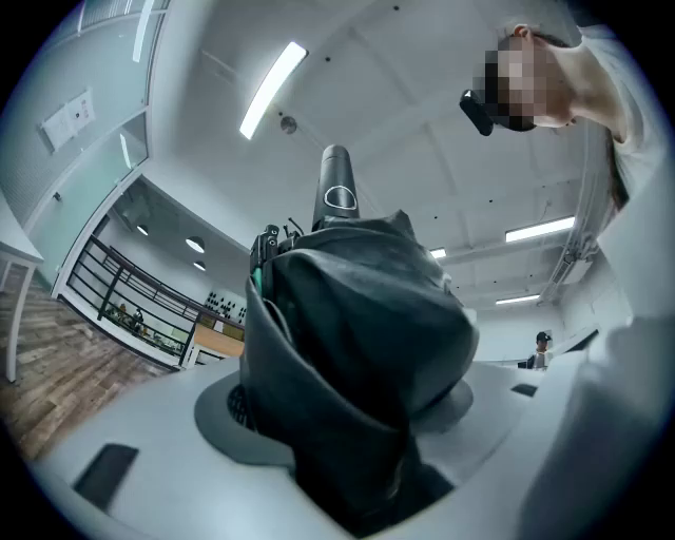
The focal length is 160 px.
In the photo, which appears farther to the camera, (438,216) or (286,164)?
(438,216)

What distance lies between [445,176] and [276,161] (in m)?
2.828

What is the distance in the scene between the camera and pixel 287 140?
6.138ft

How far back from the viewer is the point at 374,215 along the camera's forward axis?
128.93 inches

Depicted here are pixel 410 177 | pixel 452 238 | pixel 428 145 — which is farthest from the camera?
pixel 452 238

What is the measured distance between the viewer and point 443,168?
2.093 metres

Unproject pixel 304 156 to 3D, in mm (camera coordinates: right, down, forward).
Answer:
(-493, -1714, 2091)

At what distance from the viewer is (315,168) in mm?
2262

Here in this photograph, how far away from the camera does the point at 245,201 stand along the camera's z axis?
2614 millimetres

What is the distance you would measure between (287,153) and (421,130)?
6.743 ft

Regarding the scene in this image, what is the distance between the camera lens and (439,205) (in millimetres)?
2679

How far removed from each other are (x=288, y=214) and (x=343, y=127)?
1.896 metres

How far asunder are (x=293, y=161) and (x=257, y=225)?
1324 mm

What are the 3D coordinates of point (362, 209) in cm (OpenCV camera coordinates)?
(53.2, -126.7, 319.7)

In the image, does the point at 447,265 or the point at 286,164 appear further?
the point at 447,265

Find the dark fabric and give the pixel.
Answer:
(359, 359)

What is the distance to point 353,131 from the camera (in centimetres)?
204.9

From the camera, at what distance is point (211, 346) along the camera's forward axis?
122.8 cm
